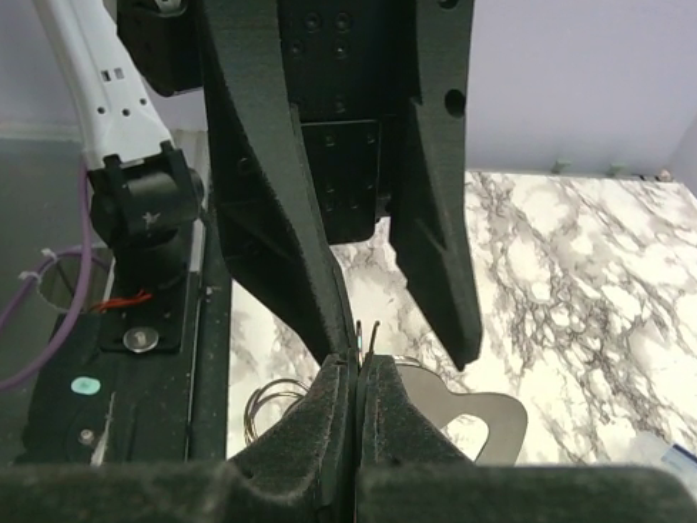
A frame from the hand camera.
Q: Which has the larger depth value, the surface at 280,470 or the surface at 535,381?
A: the surface at 535,381
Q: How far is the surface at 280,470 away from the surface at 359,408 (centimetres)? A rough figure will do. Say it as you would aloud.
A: three centimetres
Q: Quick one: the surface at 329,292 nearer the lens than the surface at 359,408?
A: no
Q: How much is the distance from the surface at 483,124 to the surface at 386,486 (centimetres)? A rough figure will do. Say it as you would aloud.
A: eighty-six centimetres
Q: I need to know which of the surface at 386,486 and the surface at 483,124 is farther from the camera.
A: the surface at 483,124
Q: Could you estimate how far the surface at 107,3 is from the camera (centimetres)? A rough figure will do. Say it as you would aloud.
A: forty-five centimetres
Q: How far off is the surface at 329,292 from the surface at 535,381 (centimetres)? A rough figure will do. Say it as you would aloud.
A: forty-four centimetres
